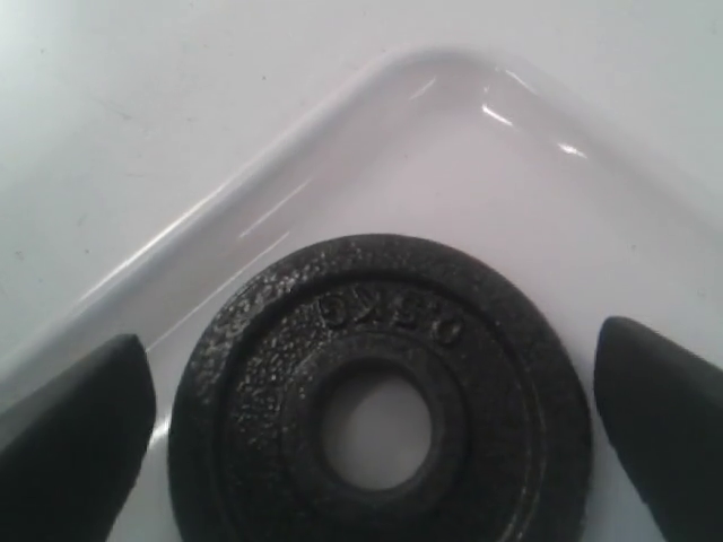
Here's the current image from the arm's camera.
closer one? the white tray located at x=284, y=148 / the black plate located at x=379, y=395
the black plate
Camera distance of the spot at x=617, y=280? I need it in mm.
approx. 147 millimeters
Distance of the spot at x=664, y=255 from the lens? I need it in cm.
approx. 14.9 centimeters
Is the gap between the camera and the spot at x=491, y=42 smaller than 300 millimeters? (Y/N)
Y
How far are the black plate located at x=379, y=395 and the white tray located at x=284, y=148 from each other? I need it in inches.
approx. 3.1 inches
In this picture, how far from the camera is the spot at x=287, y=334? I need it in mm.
approx. 133 millimeters
